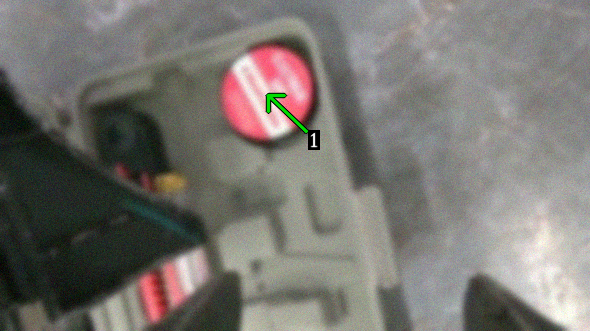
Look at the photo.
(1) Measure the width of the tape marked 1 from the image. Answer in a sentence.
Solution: For the tape marked 1, the width is 4.2 centimetres.
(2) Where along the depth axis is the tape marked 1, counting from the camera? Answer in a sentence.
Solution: Looking through the camera, the tape marked 1 is about 26.7 centimetres away.
